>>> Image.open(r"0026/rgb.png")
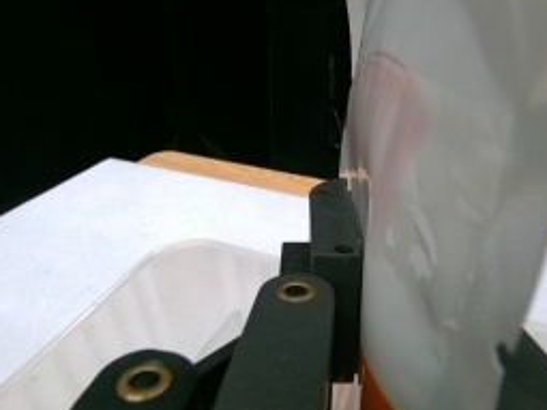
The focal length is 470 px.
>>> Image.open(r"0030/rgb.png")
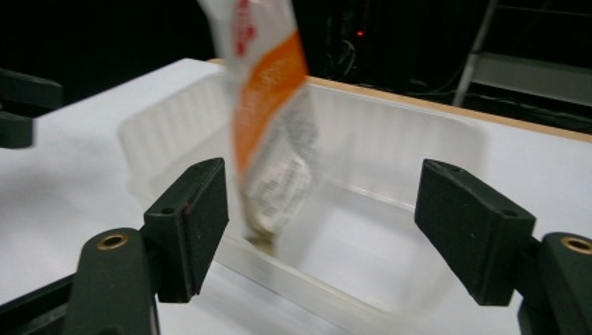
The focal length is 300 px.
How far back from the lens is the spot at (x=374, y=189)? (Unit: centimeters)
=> 27.6 centimetres
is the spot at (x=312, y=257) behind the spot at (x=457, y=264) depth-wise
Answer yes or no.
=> yes
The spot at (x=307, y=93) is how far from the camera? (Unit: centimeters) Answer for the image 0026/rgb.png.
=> 146.1 centimetres
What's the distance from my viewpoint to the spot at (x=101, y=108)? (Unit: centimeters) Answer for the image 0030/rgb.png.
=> 43.8 centimetres
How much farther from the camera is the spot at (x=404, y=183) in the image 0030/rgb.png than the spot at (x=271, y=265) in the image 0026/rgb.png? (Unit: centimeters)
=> 4.3 centimetres
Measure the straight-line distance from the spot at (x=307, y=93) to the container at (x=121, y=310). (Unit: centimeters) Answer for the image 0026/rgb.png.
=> 132.5 centimetres
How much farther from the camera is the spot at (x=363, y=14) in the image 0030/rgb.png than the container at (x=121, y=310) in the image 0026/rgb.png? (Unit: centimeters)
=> 158.1 centimetres
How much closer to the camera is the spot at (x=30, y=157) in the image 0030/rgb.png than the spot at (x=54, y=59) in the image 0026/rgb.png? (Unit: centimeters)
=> 69.3 centimetres
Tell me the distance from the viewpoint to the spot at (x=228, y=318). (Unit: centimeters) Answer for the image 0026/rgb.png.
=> 23.4 centimetres
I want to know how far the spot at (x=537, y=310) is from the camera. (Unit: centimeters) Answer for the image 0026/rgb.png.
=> 29.0 centimetres
